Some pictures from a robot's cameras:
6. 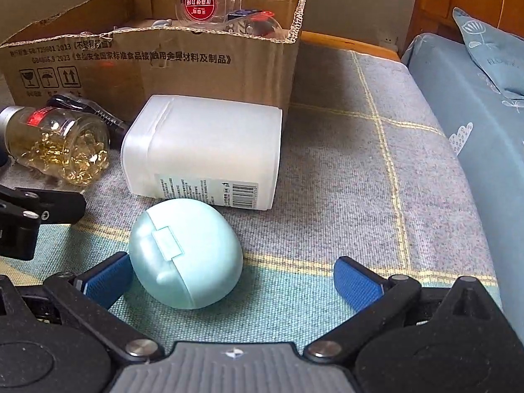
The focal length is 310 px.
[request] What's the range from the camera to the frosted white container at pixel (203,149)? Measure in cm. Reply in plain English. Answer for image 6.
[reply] Close to 15.8 centimeters.
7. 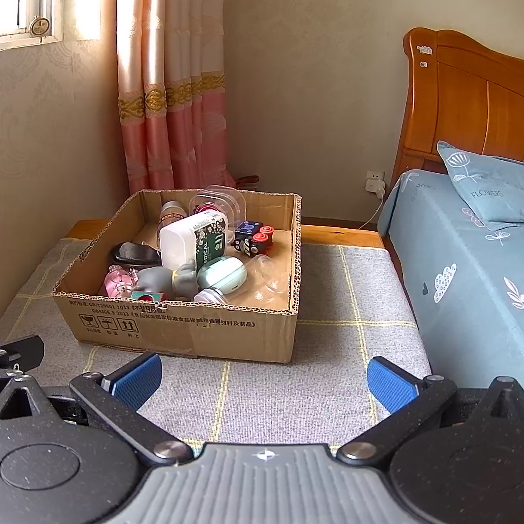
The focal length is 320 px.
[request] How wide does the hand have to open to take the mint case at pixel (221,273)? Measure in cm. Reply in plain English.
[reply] 6.0 centimeters
